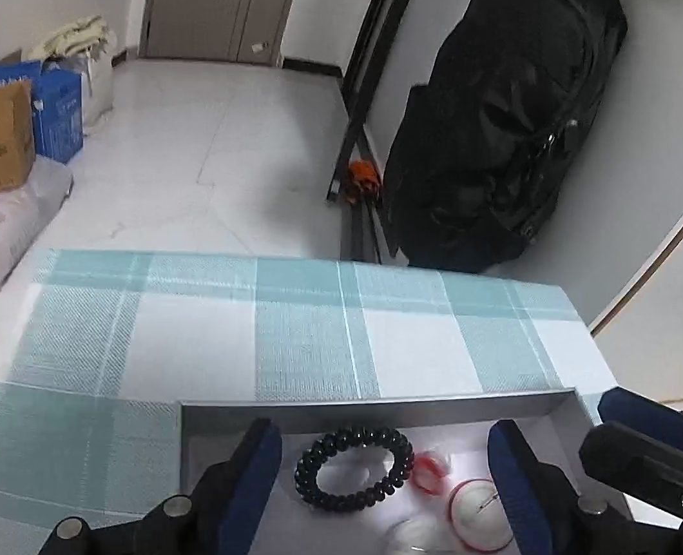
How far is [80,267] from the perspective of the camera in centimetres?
22.7

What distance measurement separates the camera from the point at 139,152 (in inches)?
44.66

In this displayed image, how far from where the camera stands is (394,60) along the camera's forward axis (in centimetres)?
117.5

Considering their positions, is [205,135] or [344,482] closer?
[344,482]

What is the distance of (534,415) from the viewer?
18.0cm

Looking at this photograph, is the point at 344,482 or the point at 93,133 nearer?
the point at 344,482

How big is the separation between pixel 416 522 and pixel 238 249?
2.706 ft

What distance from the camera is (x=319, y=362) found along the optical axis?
22.5 centimetres

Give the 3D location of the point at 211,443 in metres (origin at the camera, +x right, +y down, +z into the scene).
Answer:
(-0.054, 0.064, 0.143)

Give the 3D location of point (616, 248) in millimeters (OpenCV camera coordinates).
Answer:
(302, -42, 364)

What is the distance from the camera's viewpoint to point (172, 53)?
193.6 centimetres

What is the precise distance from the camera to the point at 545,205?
43.1 cm

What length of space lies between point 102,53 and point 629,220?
1.49 metres

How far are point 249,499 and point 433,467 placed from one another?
114mm

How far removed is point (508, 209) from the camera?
43.2cm

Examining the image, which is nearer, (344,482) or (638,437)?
(638,437)

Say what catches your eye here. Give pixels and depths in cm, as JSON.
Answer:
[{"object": "checked table", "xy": [319, 336], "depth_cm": 23.9}]

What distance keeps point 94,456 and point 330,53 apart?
94.80 inches
